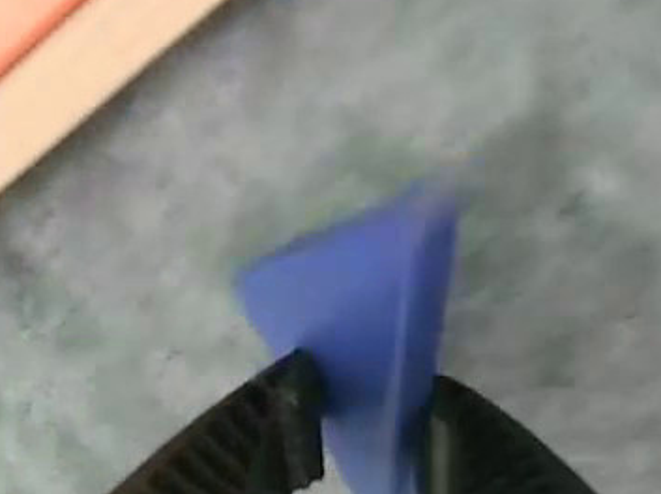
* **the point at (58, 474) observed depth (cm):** 14.9
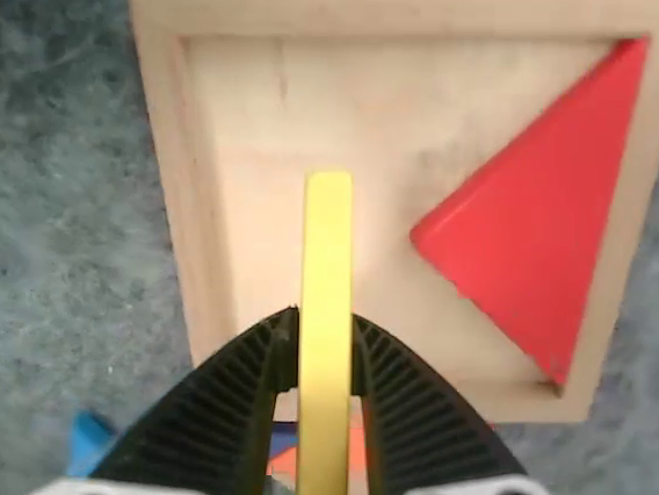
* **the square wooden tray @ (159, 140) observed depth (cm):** 12.4
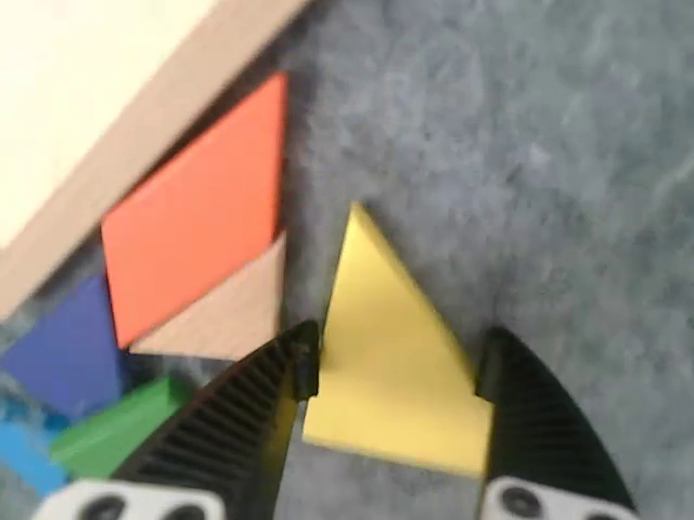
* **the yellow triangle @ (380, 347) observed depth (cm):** 11.5
